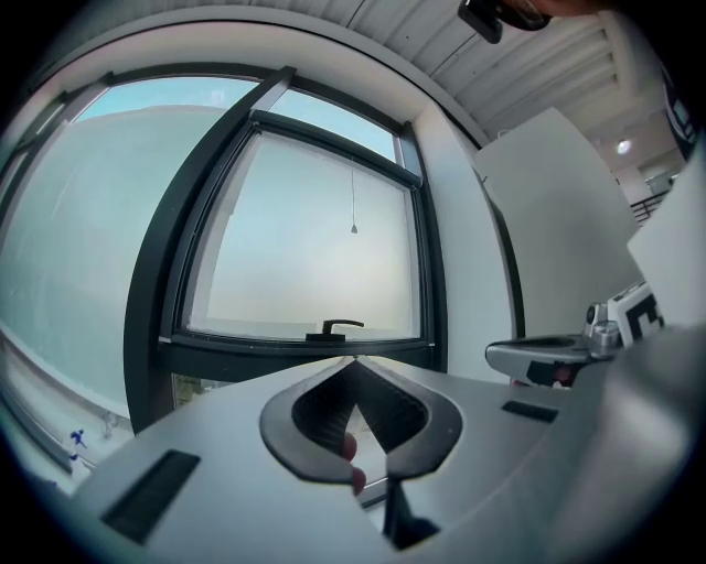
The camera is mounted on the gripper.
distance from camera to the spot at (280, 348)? 14.7 inches.
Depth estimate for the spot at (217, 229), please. Depth: 15.6 inches.
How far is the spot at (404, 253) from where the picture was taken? It's 28.9 inches away.
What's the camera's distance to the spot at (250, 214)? Maybe 17.8 inches.
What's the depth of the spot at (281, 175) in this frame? About 20.7 inches from the camera.
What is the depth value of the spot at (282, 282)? I'd estimate 18.3 inches.
